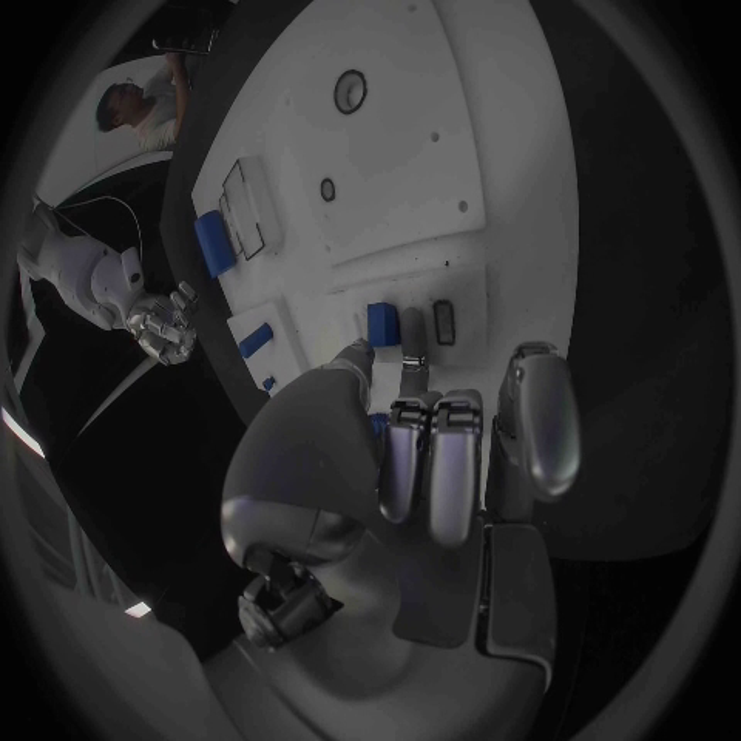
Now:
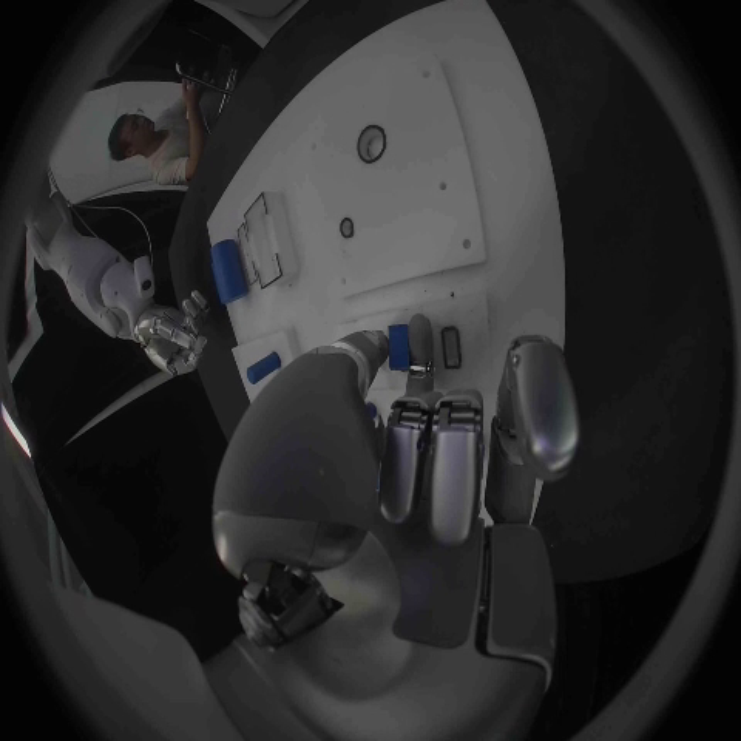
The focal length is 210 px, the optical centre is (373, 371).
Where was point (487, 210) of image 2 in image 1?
[489, 167]
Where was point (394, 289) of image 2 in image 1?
[382, 256]
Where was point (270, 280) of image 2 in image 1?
[254, 251]
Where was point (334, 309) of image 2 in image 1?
[321, 277]
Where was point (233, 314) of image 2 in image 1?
[225, 284]
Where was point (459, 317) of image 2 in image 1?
[454, 289]
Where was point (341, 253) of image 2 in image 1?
[324, 219]
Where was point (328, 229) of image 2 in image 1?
[308, 192]
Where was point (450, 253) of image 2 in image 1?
[443, 217]
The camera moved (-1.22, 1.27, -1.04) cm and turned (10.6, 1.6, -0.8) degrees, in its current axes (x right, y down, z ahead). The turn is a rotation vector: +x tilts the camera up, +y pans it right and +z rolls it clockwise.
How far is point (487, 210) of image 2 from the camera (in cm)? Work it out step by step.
Match in image 1: (489, 167)
Lens distortion: too large to triangulate
Depth ≈ 10.1 cm
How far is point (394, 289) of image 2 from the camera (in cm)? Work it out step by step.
Match in image 1: (382, 256)
Lens distortion: too large to triangulate
Depth ≈ 14.8 cm
